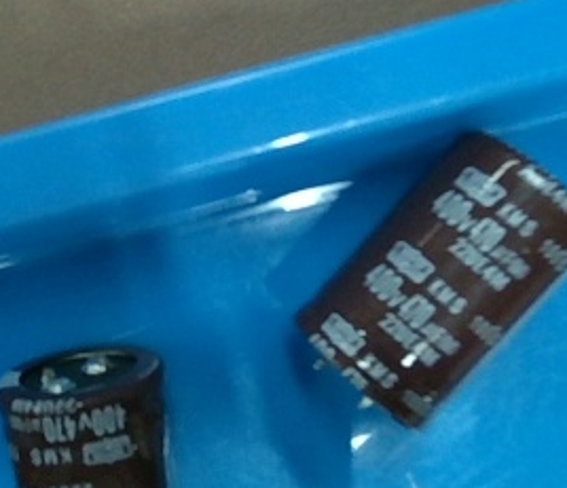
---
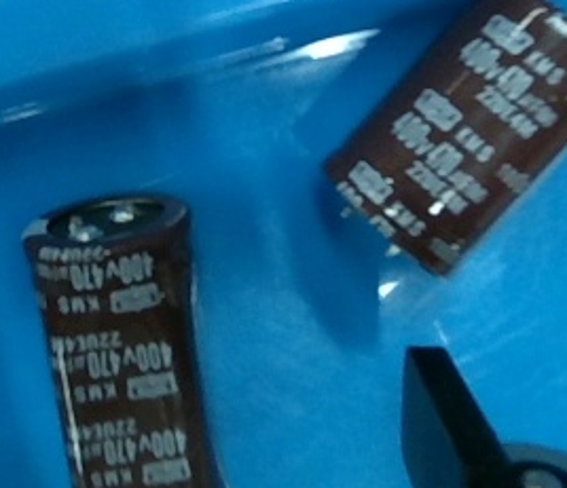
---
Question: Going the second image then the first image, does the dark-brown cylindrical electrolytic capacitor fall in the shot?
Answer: yes

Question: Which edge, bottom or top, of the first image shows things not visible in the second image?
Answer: top

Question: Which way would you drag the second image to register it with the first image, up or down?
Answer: down

